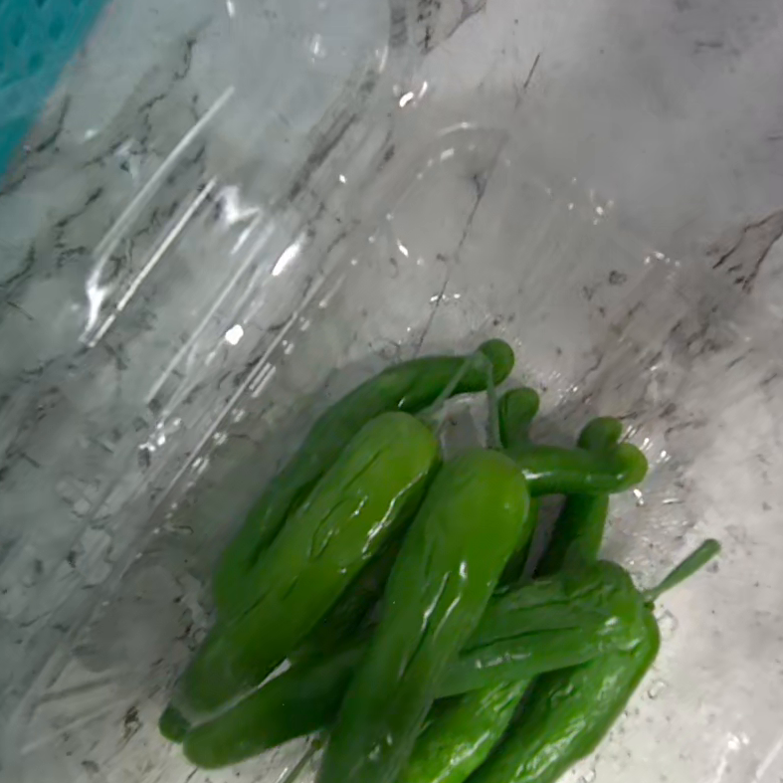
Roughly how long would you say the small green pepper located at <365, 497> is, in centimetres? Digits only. 8.0
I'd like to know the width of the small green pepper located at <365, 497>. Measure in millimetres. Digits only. 18
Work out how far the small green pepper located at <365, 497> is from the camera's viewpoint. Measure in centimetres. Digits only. 14.0
